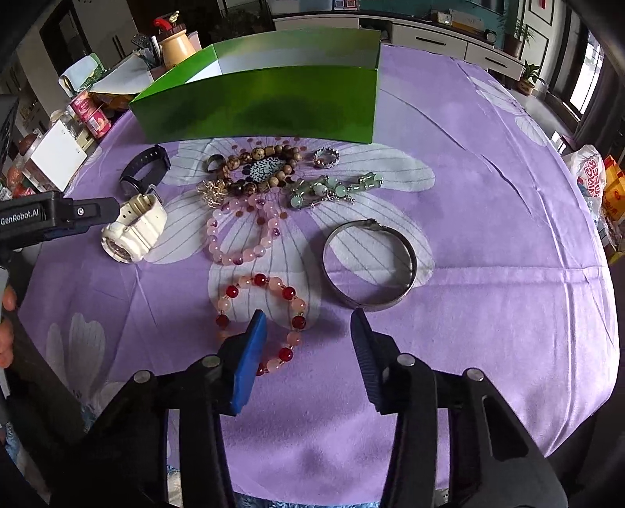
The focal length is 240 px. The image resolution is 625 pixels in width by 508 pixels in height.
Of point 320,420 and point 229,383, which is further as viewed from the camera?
point 320,420

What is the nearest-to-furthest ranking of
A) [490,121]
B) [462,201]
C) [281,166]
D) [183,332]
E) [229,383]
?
[229,383] → [183,332] → [462,201] → [281,166] → [490,121]

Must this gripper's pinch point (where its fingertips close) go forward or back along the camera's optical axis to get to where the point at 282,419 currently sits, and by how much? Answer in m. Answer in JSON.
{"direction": "back", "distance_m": 0.022}

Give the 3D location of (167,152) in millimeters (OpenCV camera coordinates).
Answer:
(-166, -118, 228)

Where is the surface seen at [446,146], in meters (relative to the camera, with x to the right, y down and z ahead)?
(0.133, -0.104, 0.189)

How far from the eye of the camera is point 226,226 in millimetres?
170

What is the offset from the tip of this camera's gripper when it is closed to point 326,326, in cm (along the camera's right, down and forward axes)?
(0.9, 0.4, 0.2)

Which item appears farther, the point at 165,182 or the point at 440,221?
the point at 165,182

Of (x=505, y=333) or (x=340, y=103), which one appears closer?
(x=505, y=333)

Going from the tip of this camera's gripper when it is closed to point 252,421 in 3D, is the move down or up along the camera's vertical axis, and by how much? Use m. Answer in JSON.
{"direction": "down", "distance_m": 0.056}

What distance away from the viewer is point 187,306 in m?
0.144

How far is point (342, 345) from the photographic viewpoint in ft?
0.410

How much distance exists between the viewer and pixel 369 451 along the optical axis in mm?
93

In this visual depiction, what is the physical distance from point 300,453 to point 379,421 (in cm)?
4.6

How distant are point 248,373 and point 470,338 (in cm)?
12.6

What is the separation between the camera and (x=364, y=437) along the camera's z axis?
0.098 m

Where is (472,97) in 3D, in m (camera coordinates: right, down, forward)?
(0.250, -0.240, 0.243)

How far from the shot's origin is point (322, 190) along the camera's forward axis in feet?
0.547

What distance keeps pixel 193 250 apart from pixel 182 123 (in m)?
0.157

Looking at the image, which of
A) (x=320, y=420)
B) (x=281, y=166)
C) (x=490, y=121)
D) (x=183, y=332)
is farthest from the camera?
(x=490, y=121)

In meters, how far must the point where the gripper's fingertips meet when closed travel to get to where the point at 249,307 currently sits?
0.040

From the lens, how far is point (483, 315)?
0.120 m

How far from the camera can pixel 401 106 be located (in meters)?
0.226

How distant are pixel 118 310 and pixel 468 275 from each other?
0.262 m

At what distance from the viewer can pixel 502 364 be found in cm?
10.3

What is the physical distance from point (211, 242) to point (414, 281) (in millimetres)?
136

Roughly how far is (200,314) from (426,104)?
319mm
